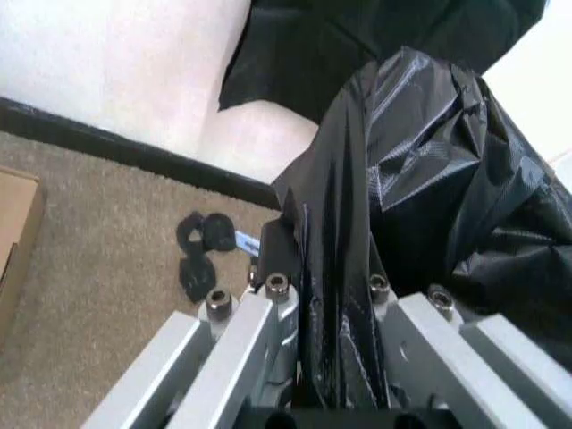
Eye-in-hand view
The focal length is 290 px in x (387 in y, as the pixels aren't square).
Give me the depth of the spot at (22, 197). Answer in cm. 35.3
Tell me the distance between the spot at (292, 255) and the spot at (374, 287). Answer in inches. 1.2
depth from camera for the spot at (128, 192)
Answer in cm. 48.3
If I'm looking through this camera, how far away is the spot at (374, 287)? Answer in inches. 3.6
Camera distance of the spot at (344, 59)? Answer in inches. 14.4
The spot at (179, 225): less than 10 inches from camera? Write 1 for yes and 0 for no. 0
